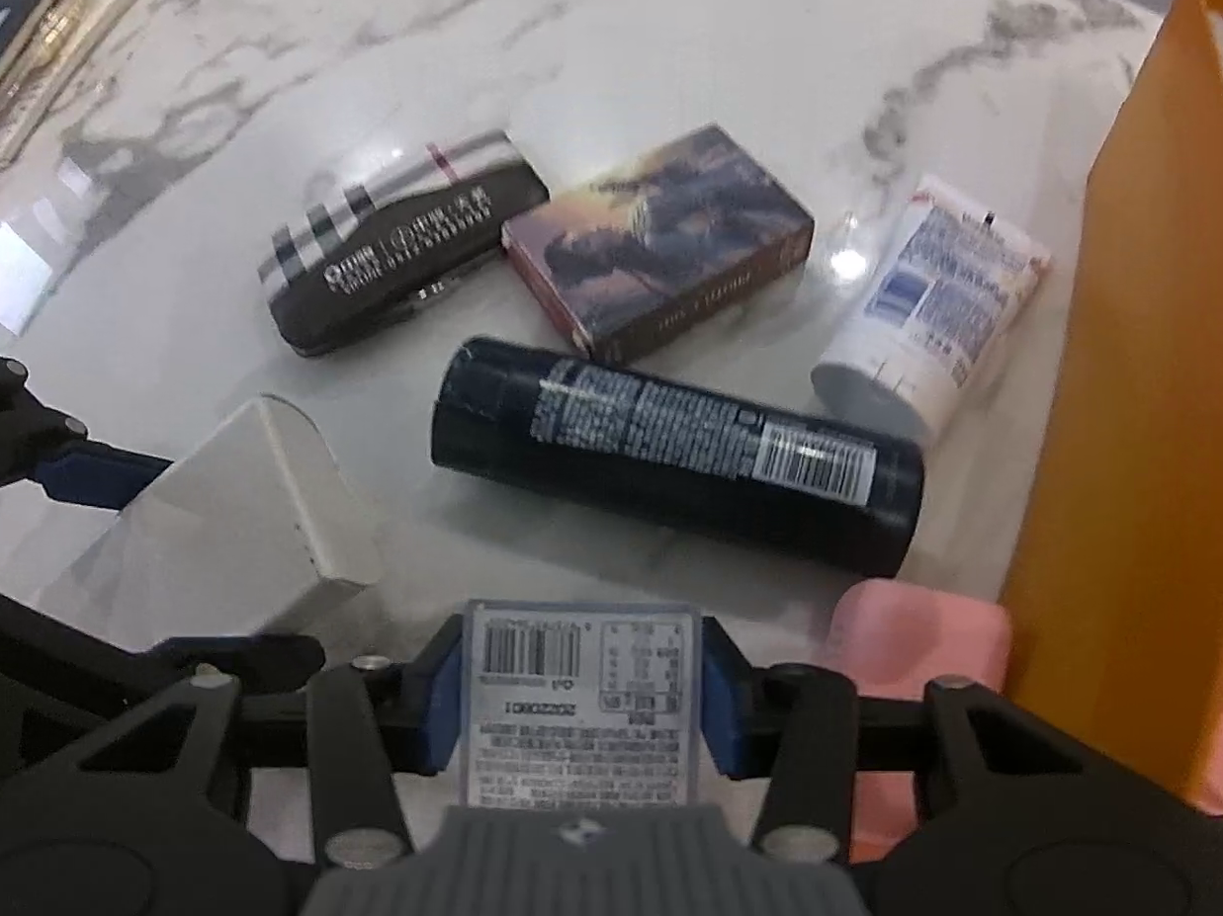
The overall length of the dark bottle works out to 13.3 centimetres.
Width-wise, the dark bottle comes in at 3.7 centimetres.
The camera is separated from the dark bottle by 18.9 centimetres.
